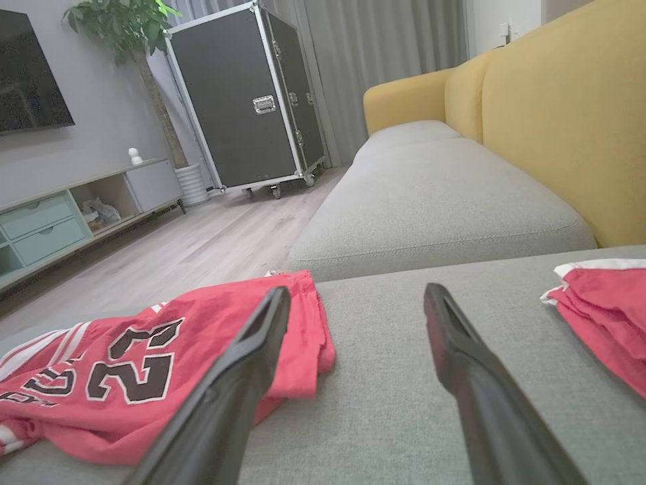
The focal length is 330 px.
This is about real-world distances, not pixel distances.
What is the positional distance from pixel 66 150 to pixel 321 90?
7.162 ft

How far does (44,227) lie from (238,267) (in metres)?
1.228

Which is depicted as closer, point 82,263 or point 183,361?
point 183,361

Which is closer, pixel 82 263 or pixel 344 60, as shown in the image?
pixel 82 263

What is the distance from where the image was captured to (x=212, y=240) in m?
2.112

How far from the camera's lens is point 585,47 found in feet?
1.798

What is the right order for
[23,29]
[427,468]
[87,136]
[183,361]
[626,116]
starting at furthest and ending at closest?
[87,136]
[23,29]
[626,116]
[183,361]
[427,468]

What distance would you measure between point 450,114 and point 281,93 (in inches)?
46.22

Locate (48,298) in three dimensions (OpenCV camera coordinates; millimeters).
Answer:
(-1454, 296, 1827)

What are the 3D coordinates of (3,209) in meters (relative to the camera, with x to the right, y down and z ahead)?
(-1.584, -0.164, 1.742)

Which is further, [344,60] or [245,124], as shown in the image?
[344,60]

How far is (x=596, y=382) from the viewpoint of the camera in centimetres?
18.7

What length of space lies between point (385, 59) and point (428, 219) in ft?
10.215

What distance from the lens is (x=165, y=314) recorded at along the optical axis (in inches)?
13.22

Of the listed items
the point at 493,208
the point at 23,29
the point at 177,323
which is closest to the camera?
the point at 177,323

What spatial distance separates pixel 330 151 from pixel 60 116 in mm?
2212

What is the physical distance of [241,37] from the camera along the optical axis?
2357 mm

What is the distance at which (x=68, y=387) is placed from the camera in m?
0.295

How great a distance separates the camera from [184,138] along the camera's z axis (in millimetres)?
3635

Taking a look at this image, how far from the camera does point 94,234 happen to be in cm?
225.2

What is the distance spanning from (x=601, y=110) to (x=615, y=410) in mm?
536

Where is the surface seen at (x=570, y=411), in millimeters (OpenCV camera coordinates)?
(146, 100, 174)

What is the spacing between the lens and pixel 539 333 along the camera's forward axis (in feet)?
0.787
